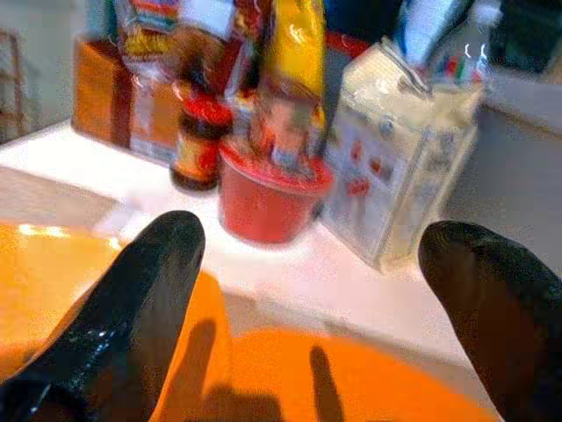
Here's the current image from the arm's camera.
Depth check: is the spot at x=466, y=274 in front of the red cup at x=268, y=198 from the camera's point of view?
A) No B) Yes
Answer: B
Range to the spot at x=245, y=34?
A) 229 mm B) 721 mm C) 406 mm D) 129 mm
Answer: C
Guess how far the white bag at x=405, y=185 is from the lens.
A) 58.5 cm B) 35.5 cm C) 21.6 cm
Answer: B
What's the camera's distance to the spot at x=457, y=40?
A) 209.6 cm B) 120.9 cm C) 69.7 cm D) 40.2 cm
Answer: D
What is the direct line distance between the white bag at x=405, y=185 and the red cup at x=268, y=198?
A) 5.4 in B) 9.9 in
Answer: A
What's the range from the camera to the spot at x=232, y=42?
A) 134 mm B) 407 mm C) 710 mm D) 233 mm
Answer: B
